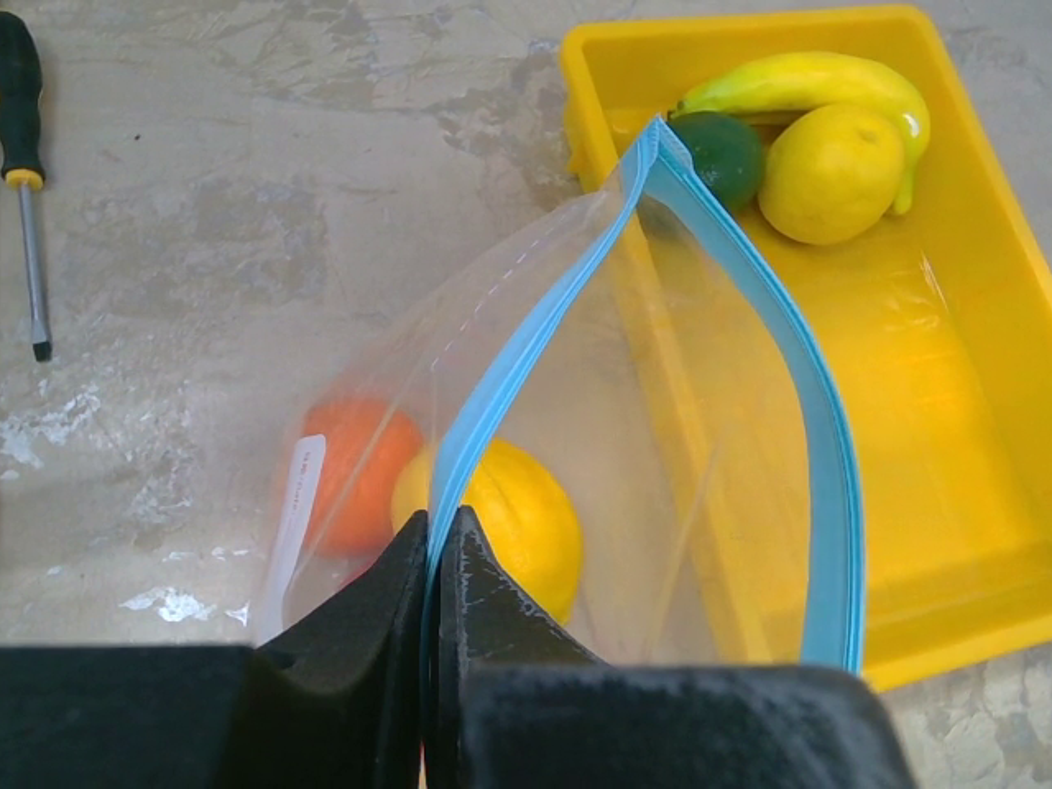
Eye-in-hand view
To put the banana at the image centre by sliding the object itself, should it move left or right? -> left
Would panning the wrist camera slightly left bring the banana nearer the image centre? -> no
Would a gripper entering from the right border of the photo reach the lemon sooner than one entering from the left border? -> yes
